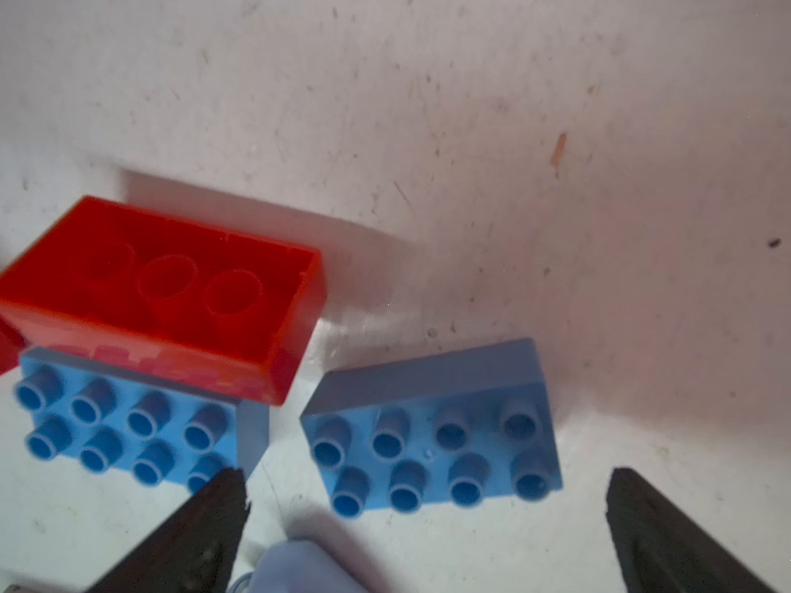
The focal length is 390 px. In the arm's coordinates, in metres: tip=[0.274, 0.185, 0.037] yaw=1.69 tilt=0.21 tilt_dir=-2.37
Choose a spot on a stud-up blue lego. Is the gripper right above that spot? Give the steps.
Stud-up blue lego: at (434, 428)
Going straight down, the gripper lands at: (419, 465)
Error right in the picture ≈ 0.005 m
Error up in the picture ≈ 0.014 m
Picture right, in the arm's axes = (cos(yaw), sin(yaw)) = (cos(1.69), sin(1.69)) = (-0.119, 0.993)
Picture up, in the arm's axes = (-sin(yaw), cos(yaw)) = (-0.993, -0.119)
Move = error right × picture right + error up × picture up = 0.005 × (-0.119, 0.993) + 0.014 × (-0.993, -0.119) = (-0.014, 0.003) m
Target = tip + move = (0.274, 0.185) + (-0.014, 0.003) = (0.260, 0.188) m
Distance to move = √((-0.014)² + 0.003²) = 0.014 m
Lined up (within 0.02 m)? 0.014 < 0.02, so yes
